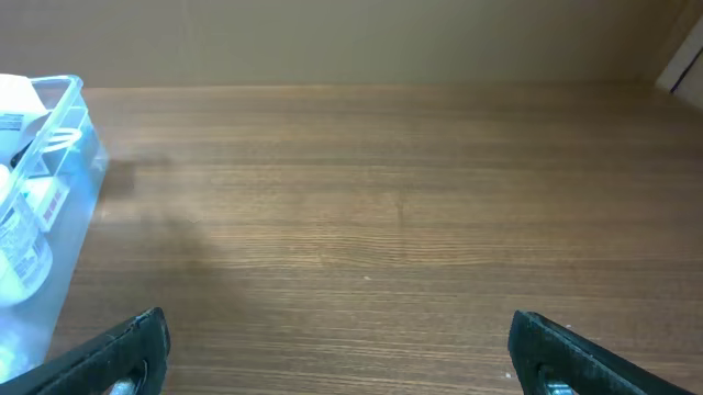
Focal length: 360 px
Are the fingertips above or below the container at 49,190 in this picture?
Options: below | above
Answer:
below
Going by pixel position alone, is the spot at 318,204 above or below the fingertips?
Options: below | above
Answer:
above
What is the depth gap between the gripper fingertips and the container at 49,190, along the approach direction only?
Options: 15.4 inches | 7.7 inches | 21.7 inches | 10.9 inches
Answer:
7.7 inches
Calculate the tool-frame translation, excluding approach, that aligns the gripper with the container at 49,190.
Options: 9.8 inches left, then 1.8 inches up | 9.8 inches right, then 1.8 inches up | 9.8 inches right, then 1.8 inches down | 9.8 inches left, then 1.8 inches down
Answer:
9.8 inches left, then 1.8 inches down
